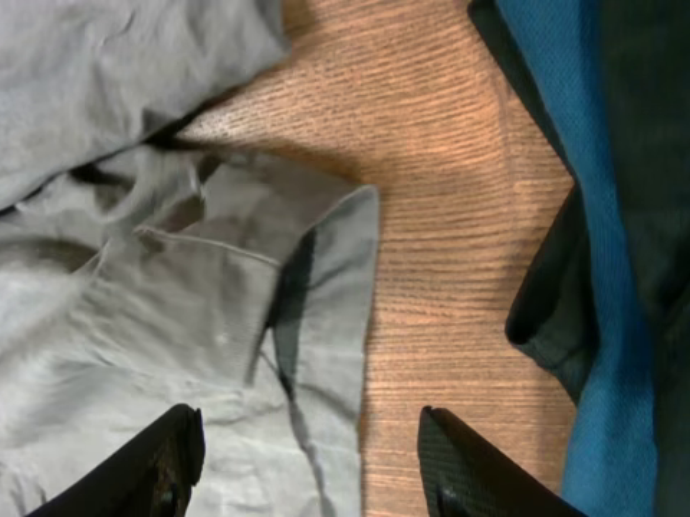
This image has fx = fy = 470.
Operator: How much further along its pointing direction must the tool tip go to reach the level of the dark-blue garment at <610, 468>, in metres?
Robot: 0.035 m
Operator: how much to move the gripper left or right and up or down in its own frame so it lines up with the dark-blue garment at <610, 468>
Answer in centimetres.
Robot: right by 9.6 cm, down by 5.2 cm
